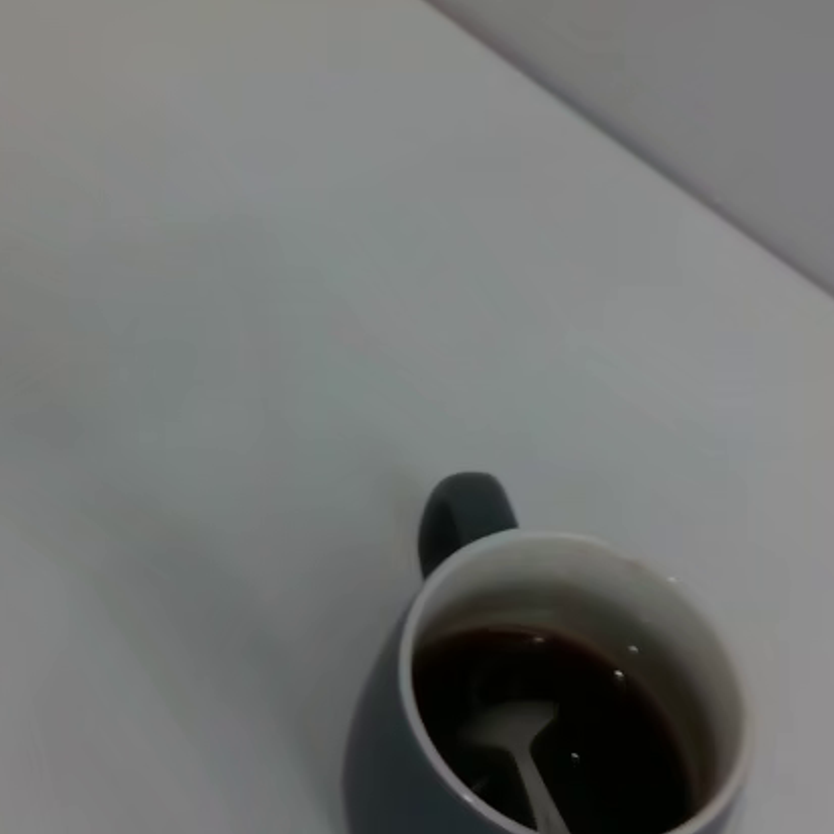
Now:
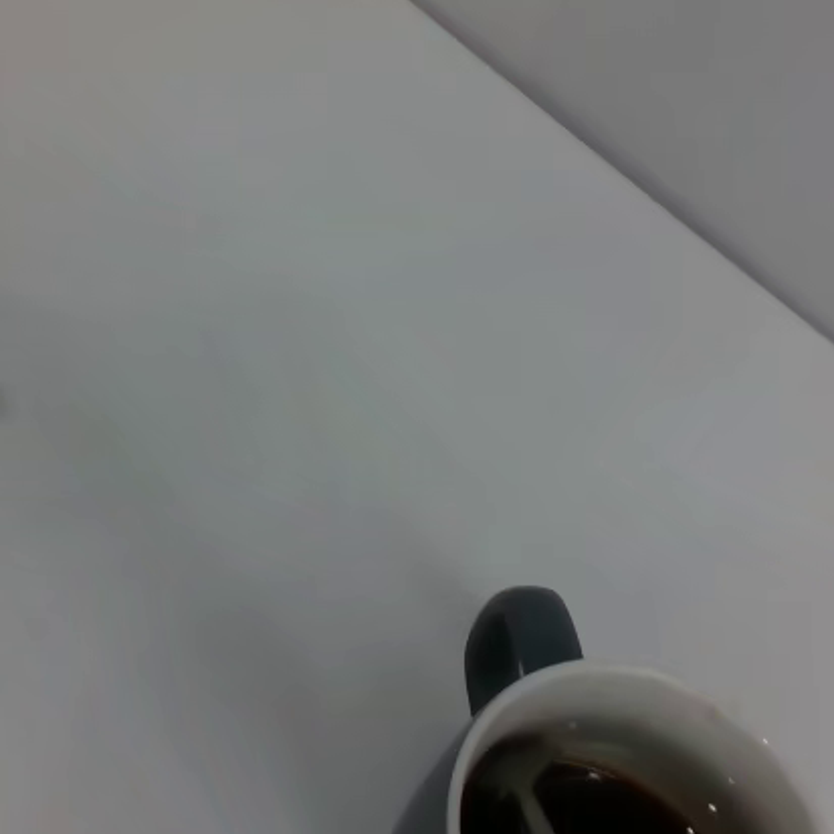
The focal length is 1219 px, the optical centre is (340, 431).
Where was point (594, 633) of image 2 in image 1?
[537, 515]
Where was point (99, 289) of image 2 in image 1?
[53, 214]
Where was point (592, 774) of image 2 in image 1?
[536, 638]
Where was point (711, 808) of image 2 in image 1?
[634, 649]
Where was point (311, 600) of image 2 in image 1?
[271, 498]
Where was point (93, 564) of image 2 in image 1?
[62, 474]
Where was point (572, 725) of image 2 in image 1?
[509, 590]
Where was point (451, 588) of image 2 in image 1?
[402, 481]
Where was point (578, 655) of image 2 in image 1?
[512, 526]
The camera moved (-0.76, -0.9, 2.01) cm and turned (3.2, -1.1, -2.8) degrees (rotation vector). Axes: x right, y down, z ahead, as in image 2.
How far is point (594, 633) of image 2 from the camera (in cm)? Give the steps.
Same point in image 1: (537, 515)
Lens distortion: small
Without the rotation = (537, 515) rotated by (-3.2, 1.1, 2.8) degrees = (556, 594)
Shift in y = 594 - 633 = -39 px
Pixels from centre = 594 - 431 = 163 px
Depth = (focal length × move down - pixels from centre × move ahead) / shift = (1219 × (-0.9) - 163 × 2.01) / (-39) = (-1097.1 - 327.63) / (-39) = -1424.73 / (-39) = 36.5 cm
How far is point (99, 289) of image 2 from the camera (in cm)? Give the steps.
Same point in image 1: (53, 214)
Lens distortion: small
Without the rotation = (53, 214) rotated by (-3.2, 1.1, 2.8) degrees = (89, 271)
Shift in y = 271 - 289 = -18 px
Pixels from centre = 271 - 431 = -160 px
Depth = (focal length × move down - pixels from centre × move ahead) / shift = (1219 × (-0.9) - (-160) × 2.01) / (-18) = (-1097.1 - (-321.6)) / (-18) = -775.5 / (-18) = 43.1 cm
